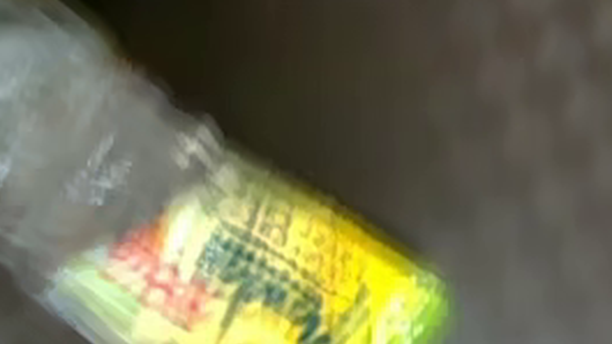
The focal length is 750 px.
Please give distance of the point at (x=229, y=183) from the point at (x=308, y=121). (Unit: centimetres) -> 3.2 centimetres
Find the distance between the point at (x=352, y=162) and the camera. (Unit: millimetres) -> 197 millimetres
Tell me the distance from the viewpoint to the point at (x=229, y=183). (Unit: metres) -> 0.176 metres
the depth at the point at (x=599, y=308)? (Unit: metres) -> 0.198 metres
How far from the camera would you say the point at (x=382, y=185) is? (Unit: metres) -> 0.197 metres
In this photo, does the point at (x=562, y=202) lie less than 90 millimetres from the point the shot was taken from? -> no
